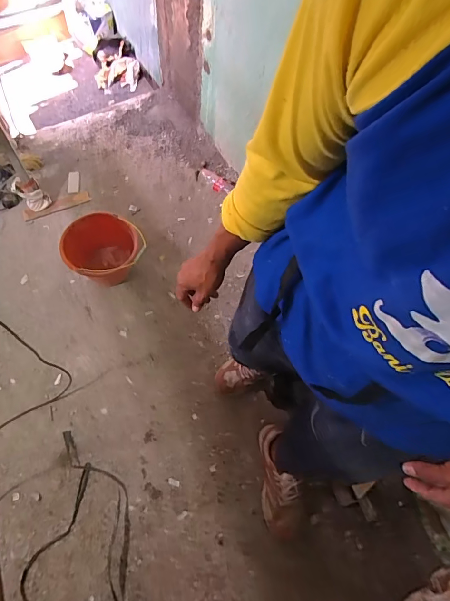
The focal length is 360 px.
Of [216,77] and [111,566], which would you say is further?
[216,77]

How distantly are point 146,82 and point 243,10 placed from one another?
119.5 cm

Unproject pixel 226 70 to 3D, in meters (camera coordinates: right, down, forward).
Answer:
(-0.003, -0.967, 1.393)

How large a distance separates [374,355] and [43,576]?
1204mm

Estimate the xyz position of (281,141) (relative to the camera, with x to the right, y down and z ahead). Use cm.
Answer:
(5.3, -16.6, 36.3)

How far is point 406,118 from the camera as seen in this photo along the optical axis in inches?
7.72

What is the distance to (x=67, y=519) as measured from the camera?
112.5 centimetres

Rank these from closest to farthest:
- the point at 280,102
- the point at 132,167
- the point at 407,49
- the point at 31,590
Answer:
the point at 407,49
the point at 280,102
the point at 31,590
the point at 132,167

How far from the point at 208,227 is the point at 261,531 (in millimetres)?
1079

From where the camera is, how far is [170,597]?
1.105 m

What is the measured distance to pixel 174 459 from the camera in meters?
1.235

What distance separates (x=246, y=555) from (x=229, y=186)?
133.8 cm

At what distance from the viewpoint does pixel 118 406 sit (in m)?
1.274

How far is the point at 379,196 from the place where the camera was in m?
0.246

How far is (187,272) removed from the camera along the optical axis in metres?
0.657

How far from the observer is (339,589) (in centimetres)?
118.5

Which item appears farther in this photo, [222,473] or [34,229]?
[34,229]

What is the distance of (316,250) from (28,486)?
3.888 feet

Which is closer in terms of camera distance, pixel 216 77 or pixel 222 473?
pixel 222 473

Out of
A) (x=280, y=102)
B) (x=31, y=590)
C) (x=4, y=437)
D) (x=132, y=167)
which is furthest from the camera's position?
(x=132, y=167)

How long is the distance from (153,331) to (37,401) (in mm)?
469

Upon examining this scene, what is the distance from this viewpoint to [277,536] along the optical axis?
120.3 centimetres

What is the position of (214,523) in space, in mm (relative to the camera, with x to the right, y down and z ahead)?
(-56, 631, 1189)
